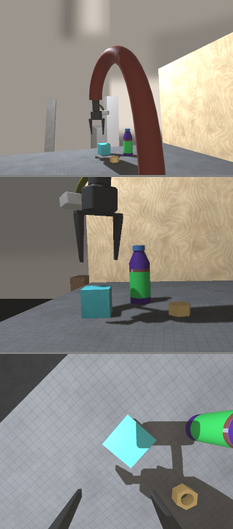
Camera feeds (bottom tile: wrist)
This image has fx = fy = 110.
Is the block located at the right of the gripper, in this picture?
yes
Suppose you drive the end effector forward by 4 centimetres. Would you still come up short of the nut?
yes
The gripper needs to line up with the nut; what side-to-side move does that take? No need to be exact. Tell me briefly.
That's 14 centimetres to the right.
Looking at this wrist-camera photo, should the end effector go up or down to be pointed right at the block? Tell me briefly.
It's up.
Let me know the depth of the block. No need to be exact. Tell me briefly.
16 centimetres, roughly.
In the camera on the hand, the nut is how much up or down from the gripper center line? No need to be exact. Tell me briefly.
9 centimetres down.
